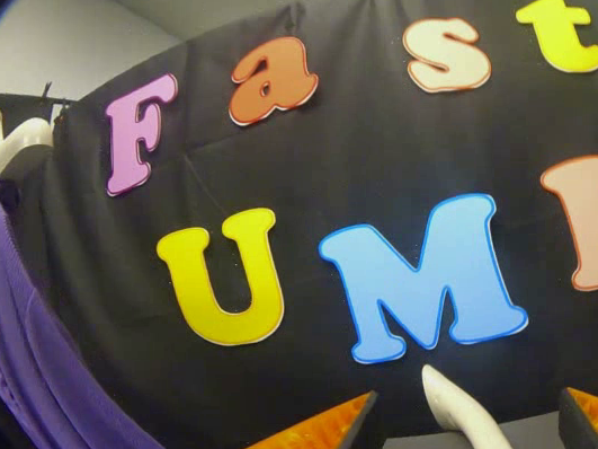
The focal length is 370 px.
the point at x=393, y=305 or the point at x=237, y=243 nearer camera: the point at x=393, y=305
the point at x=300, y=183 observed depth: 754 millimetres
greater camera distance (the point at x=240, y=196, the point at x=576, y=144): the point at x=240, y=196
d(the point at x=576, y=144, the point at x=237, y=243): 741 millimetres
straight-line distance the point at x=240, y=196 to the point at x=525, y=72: 681 millimetres
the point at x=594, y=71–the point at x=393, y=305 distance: 736 millimetres
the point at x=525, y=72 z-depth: 619 millimetres
